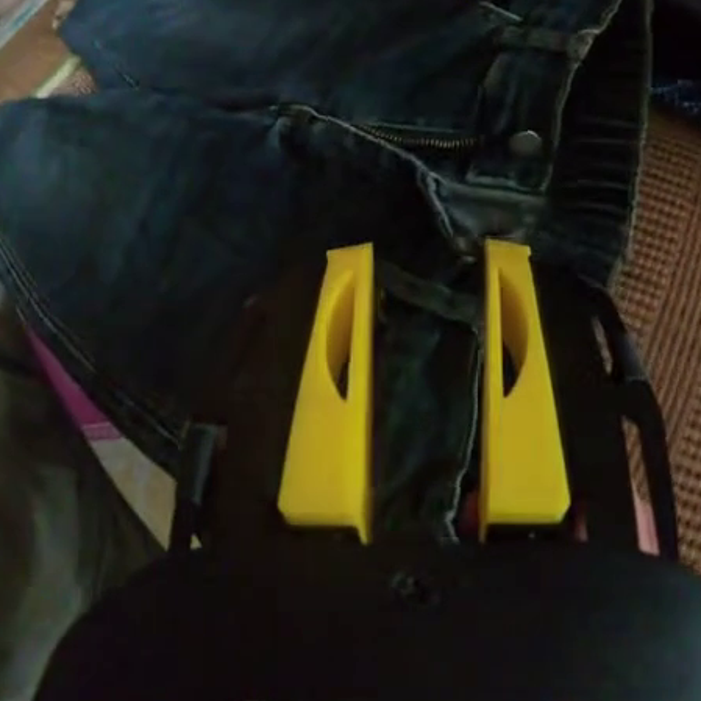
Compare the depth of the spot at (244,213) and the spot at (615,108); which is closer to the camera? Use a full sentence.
Depth-wise, of the spot at (244,213) and the spot at (615,108), the nearer is the spot at (615,108).

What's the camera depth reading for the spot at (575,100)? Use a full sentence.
The camera sees the spot at (575,100) at a depth of 21.8cm.

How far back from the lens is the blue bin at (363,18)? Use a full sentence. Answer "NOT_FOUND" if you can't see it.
NOT_FOUND

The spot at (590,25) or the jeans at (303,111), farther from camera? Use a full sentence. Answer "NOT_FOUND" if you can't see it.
Depth comparison of the spot at (590,25) and the jeans at (303,111): the farther is the jeans at (303,111).

